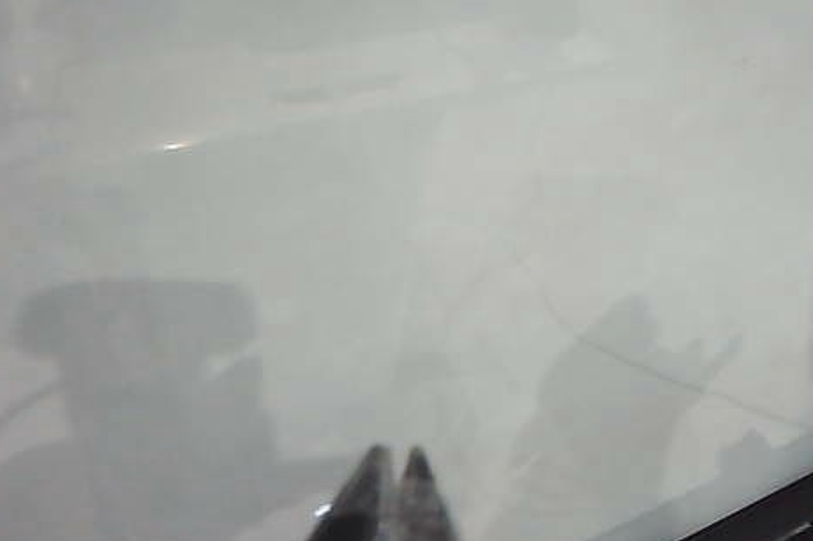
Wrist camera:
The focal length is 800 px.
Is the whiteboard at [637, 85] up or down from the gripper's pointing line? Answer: In the gripper's frame, the vertical direction toward the whiteboard at [637, 85] is down.
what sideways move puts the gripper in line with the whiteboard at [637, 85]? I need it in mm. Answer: Roughly 83 millimeters to the right for the whiteboard at [637, 85].
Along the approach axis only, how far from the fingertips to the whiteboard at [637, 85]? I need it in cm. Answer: Around 28.3 centimeters forward.
